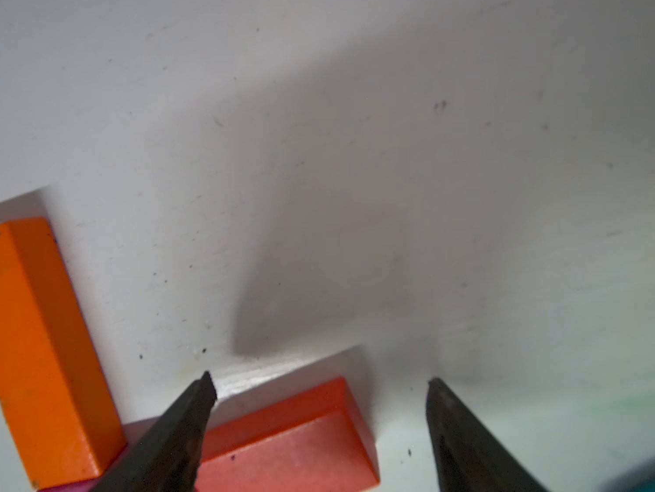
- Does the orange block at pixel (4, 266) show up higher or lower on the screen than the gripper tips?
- higher
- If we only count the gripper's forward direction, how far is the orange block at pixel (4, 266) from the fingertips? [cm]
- 1.8 cm
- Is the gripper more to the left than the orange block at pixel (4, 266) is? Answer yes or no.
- no
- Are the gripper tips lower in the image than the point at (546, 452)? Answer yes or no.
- no
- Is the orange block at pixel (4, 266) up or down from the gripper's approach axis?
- up
